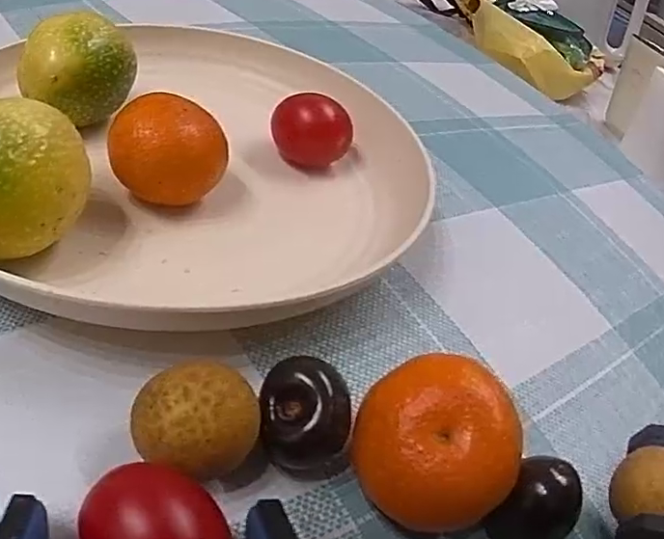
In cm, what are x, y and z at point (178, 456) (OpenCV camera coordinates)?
(-3.1, 3.8, 11.5)

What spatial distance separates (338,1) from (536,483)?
0.441 m

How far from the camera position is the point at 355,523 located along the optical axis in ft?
0.444

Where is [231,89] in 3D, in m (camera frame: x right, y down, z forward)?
(-0.043, -0.086, 0.271)

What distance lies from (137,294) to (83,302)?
37mm

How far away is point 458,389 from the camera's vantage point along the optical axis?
5.07 inches

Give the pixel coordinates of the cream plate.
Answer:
(394,237)

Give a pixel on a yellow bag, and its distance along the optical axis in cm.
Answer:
(534, 44), 66.0 cm

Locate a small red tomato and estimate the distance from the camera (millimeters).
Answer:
[312, 128], 224 millimeters

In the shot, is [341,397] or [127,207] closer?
[341,397]

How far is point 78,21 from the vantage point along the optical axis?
199mm

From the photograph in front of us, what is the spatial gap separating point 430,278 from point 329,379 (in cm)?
9.0

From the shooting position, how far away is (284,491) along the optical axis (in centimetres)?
13.6

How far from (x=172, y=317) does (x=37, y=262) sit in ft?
0.192

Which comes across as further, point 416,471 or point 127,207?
point 127,207

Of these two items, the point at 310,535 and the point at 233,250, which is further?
the point at 233,250

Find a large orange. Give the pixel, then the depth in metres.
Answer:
(437,442), 0.124 metres

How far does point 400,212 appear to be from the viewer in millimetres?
210

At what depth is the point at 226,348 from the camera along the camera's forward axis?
0.540ft

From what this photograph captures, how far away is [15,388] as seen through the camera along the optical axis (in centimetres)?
13.5

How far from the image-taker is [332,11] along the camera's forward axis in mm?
445
